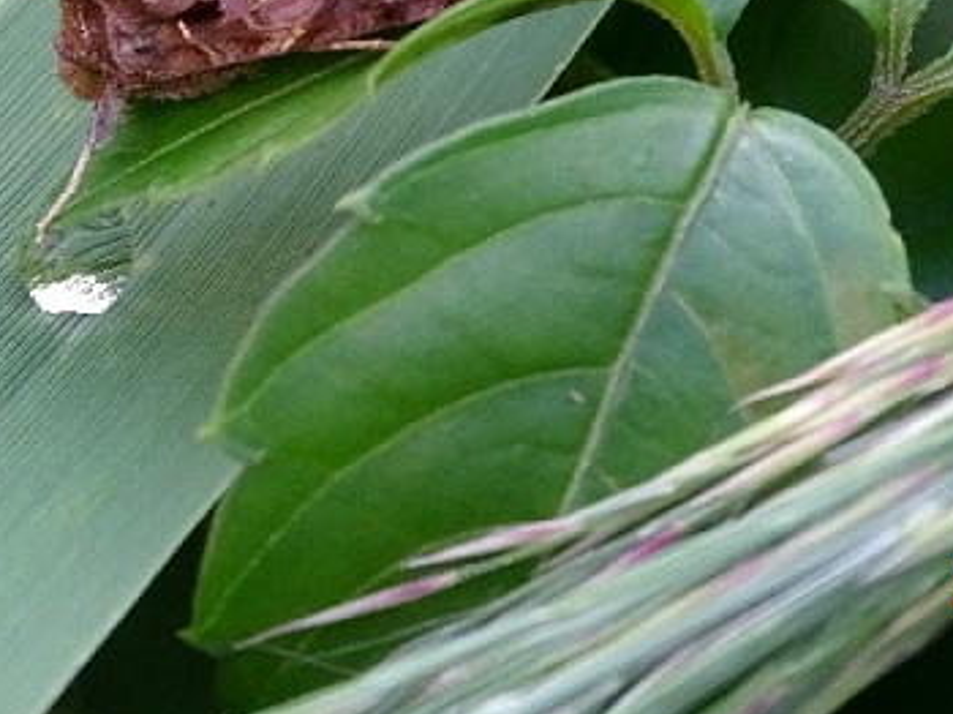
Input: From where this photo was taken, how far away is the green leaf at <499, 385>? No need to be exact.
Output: Around 84 millimeters.
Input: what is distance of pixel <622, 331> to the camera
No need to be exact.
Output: Around 84 millimeters.
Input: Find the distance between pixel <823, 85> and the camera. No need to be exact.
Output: Around 104 millimeters.
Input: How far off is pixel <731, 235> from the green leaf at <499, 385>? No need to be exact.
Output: Around 8 millimeters.
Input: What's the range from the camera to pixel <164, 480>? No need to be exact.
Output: Around 89 millimeters.
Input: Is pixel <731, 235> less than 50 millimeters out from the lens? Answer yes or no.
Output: No.
